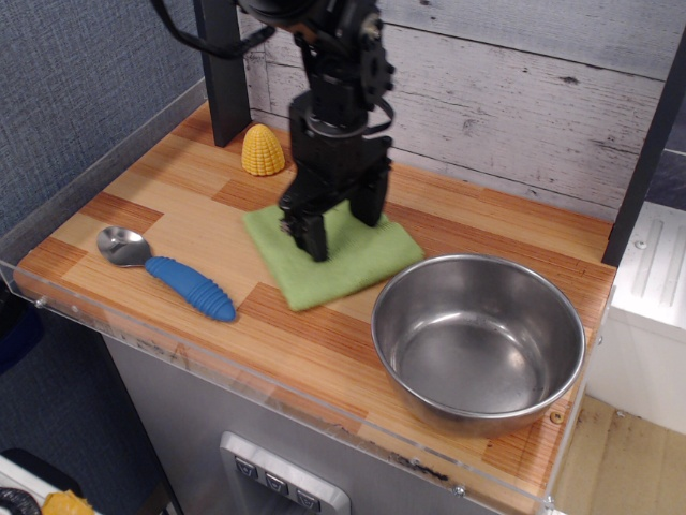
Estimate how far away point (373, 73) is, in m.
0.390
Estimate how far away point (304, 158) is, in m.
0.448
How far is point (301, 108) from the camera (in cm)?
42.4
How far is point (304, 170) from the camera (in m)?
0.449
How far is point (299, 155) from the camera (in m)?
0.452
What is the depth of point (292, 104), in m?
0.432
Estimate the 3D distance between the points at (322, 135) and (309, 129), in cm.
2.0
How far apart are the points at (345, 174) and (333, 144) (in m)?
0.031
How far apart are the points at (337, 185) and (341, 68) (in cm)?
8.1
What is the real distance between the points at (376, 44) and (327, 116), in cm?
5.6
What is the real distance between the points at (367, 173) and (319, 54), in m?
0.100
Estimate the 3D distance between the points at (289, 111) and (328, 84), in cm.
4.9
